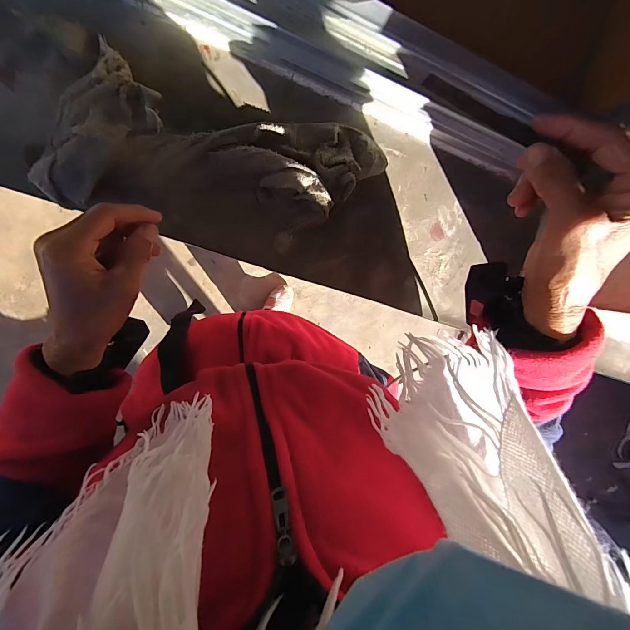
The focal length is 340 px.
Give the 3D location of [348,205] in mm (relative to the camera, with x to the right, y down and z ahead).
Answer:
(37, -123, 381)

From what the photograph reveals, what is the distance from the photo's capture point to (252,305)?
4.400 feet

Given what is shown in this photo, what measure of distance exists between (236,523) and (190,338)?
1.043ft

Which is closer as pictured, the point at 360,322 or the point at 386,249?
the point at 386,249

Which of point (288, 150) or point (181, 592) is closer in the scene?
point (181, 592)

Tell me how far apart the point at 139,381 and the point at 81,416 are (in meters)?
0.230

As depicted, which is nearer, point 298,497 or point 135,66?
point 298,497

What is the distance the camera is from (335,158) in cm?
35.2

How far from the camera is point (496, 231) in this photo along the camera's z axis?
40.1 cm

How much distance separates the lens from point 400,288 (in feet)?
1.399

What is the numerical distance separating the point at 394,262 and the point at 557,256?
21.0cm

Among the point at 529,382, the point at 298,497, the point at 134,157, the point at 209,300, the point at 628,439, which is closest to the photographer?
the point at 298,497

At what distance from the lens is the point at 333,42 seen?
33.4cm

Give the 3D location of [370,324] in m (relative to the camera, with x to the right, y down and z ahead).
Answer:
(0.246, 0.042, 1.516)

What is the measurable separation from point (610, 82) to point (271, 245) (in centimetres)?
41.6

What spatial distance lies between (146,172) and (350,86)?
0.220 meters

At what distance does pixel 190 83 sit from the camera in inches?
13.24

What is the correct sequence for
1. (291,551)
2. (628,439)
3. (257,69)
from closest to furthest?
(291,551) < (257,69) < (628,439)

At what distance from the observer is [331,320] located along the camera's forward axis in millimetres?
1424

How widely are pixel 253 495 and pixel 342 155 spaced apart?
32.3cm

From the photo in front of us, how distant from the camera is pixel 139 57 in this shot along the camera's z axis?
1.058ft

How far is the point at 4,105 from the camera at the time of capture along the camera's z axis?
1.030 feet

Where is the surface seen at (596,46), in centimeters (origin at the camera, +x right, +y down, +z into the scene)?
(33.2, -31.7, 40.0)
